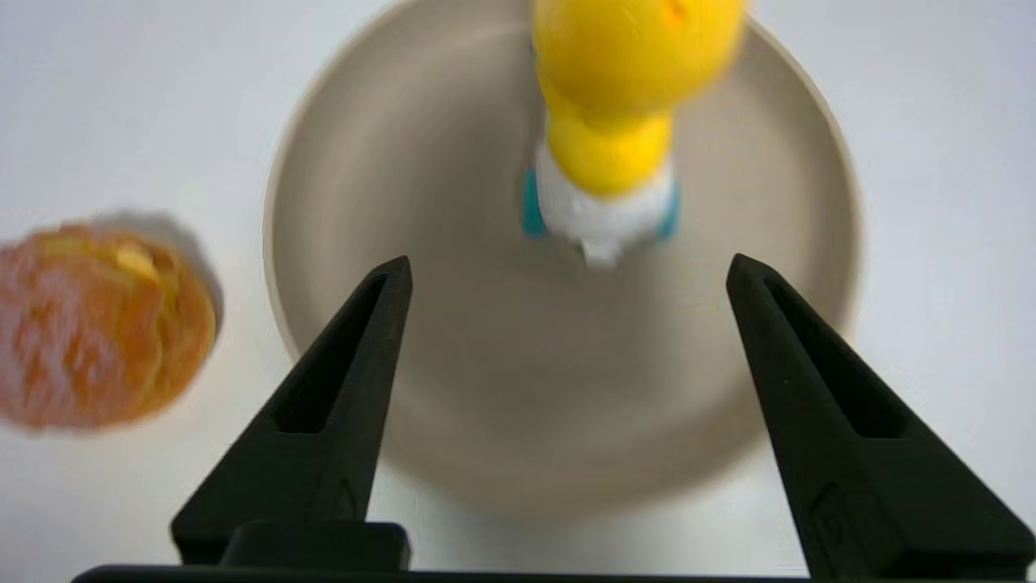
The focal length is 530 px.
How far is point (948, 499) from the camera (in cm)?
7.0
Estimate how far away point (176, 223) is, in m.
0.233
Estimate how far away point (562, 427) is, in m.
0.204
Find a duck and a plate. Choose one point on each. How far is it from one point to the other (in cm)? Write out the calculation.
Duck: pixel (615, 138), depth ≈ 14.8 cm
Plate: pixel (453, 389), depth ≈ 20.9 cm
Difference in the image plane ≈ 9.7 cm
Depth difference = 20.9 − 14.8 = 6.1 cm
Total distance = √(difference in the image plane² + depth difference²) = √(9.7² + 6.1²) = 11.5 cm
